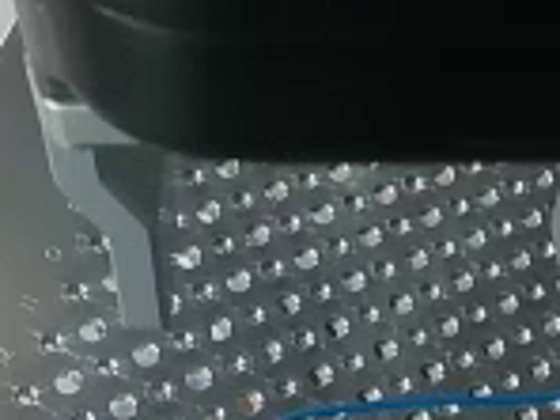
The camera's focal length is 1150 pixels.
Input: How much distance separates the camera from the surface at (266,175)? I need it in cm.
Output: 43.1 cm.
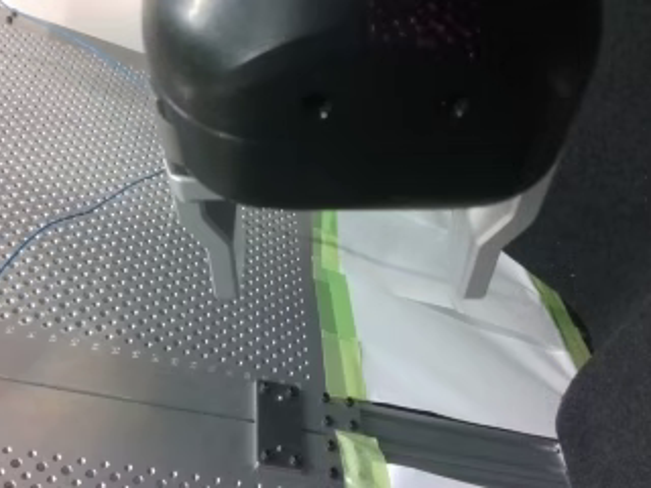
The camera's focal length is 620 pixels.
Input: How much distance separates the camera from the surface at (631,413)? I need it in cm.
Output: 68.3 cm.
